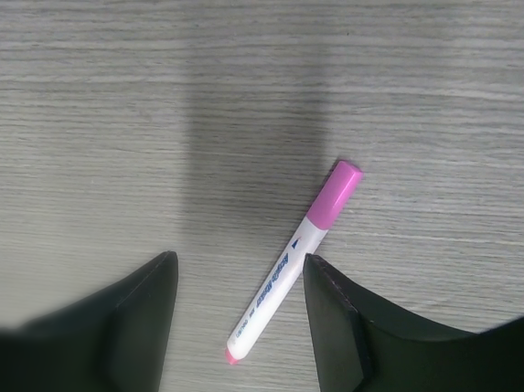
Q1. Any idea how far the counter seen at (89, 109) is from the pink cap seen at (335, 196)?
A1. The distance is about 120 millimeters.

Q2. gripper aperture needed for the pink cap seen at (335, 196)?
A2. Around 12 millimeters across.

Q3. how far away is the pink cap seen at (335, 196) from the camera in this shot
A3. The depth is 157 millimeters.

